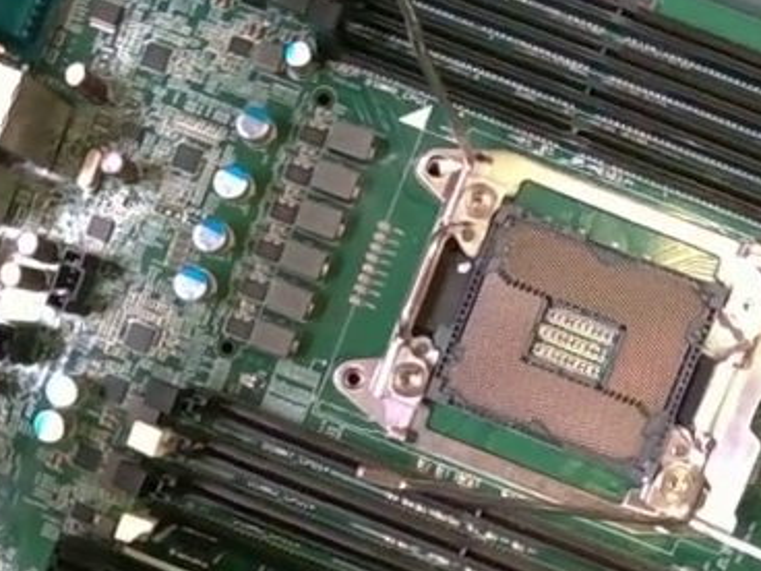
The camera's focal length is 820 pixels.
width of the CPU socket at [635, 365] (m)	0.09
